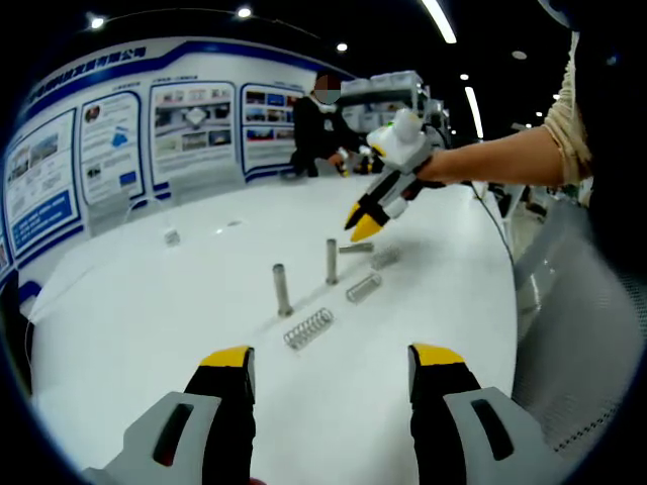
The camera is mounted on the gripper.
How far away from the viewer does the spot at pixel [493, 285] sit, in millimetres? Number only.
245
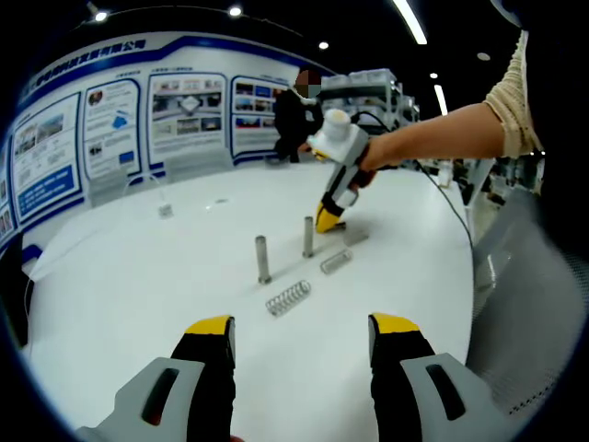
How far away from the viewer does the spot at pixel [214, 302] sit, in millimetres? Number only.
189
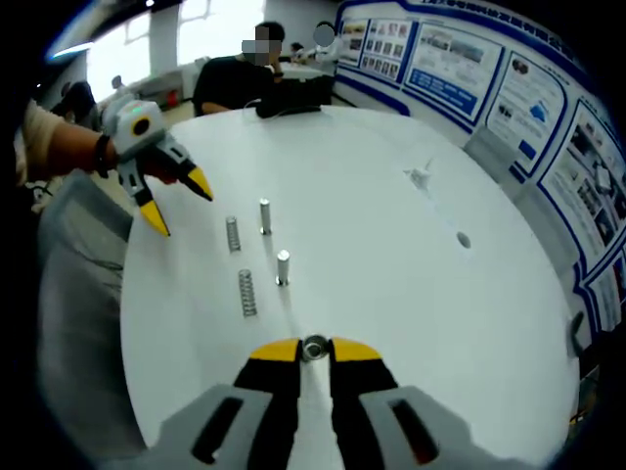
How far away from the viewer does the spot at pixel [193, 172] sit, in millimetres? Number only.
213
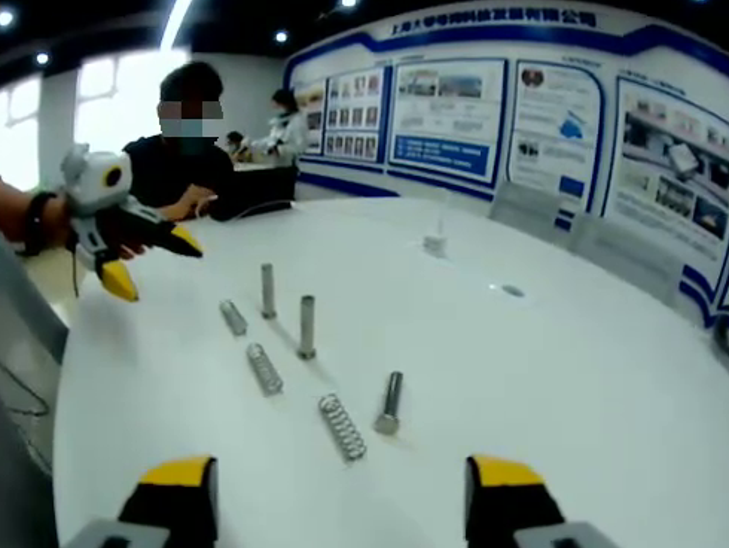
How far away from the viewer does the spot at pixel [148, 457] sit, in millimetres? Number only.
142
